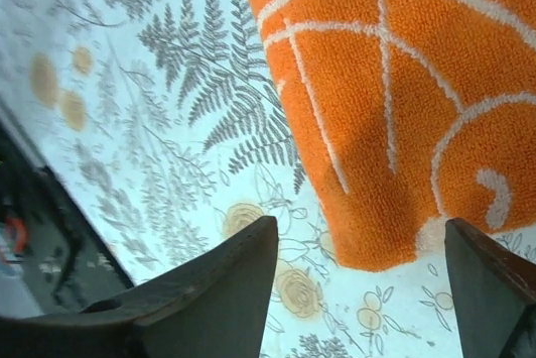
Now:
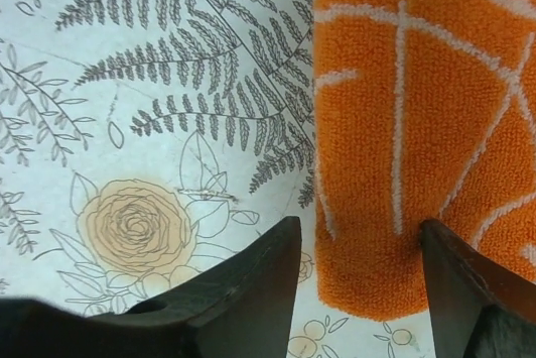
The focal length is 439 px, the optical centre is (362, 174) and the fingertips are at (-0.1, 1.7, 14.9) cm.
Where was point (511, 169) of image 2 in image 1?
[425, 105]
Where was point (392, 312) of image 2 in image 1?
[374, 260]
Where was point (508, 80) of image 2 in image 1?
[376, 33]
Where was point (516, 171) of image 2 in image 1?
[431, 105]
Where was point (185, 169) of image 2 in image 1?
[260, 189]
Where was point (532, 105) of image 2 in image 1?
[413, 44]
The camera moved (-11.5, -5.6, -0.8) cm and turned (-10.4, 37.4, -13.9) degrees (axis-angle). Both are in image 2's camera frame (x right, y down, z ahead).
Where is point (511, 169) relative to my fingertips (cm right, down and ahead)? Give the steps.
In image 1: (425, 105)
Lens distortion: small
With the camera's turn undone = (425, 105) rotated by (10.4, -37.4, 13.9) degrees = (145, -15)
Parallax in x = 145 - 511 = -366 px
Pixels from centre = 145 - 362 = -217 px
Depth = (focal length · move right - pixels from centre · move ahead) / parallax = (439 · (-11.5) - (-217) · (-0.8)) / (-366) = (-5048.5 - 173.6) / (-366) = -5222.1 / (-366) = 14.3 cm
Right of the camera = (x - centre x) · depth / focal length = (511 - 362) · 14.3 / 439 = 4.9 cm
Down from the camera = (y - centre y) · depth / focal length = (169 - 174) · 14.3 / 439 = -0.2 cm
Offset = (right, down, depth) - fingertips = (4.9, -0.2, 14.3) - (-0.1, 1.7, 14.9) = (5.0, -1.9, -0.6) cm
Would the fingertips close on that exact spot? maybe
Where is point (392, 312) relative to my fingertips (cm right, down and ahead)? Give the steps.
In image 1: (374, 260)
Lens distortion: small
With the camera's turn undone = (374, 260) rotated by (10.4, -37.4, 13.9) degrees = (33, 147)
Parallax in x = 33 - 392 = -359 px
Pixels from centre = 33 - 362 = -329 px
Depth = (focal length · move right - pixels from centre · move ahead) / parallax = (439 · (-11.5) - (-329) · (-0.8)) / (-359) = (-5048.5 - 263.2) / (-359) = -5311.7 / (-359) = 14.8 cm
Right of the camera = (x - centre x) · depth / focal length = (392 - 362) · 14.8 / 439 = 1.0 cm
Down from the camera = (y - centre y) · depth / focal length = (312 - 174) · 14.8 / 439 = 4.7 cm
Offset = (right, down, depth) - fingertips = (1.0, 4.7, 14.8) - (-0.1, 1.7, 14.9) = (1.1, 3.0, -0.1) cm
Would the fingertips close on that exact spot? maybe
